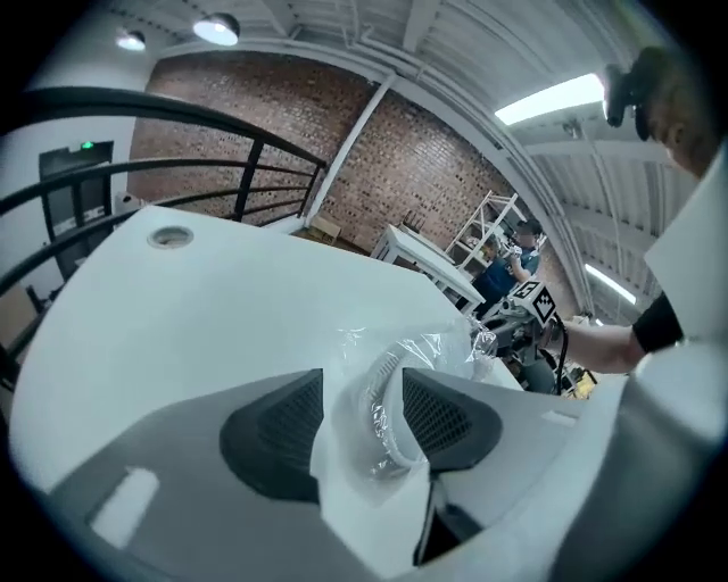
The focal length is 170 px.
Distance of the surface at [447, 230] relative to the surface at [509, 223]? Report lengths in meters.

0.95 m

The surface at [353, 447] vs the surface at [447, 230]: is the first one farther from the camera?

nope

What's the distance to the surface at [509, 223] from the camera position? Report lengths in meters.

2.00 m

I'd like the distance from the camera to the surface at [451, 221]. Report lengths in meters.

2.46 m

